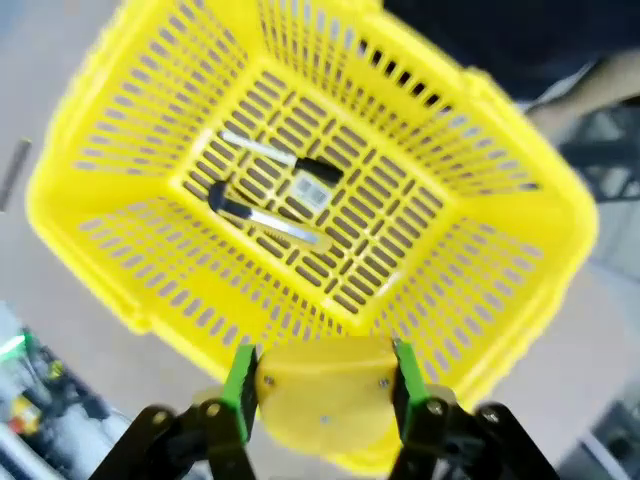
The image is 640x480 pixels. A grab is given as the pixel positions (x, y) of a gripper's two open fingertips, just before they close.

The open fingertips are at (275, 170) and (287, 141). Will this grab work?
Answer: Yes

